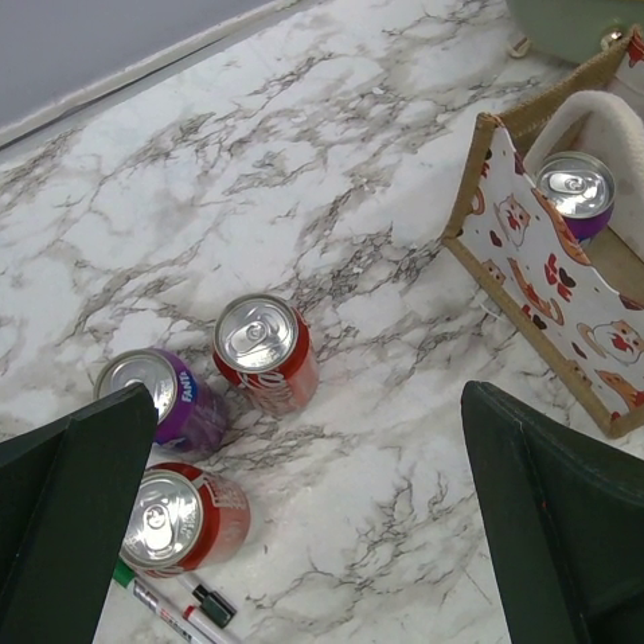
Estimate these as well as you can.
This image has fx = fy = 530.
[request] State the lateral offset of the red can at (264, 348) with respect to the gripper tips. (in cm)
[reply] 3.4 to the left
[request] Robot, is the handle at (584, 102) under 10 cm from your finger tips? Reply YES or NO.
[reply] NO
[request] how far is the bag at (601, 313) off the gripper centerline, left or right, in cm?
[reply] 17.2 to the right
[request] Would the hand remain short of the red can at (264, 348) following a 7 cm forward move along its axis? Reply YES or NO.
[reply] YES
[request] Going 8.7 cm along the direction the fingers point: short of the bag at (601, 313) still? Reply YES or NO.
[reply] YES
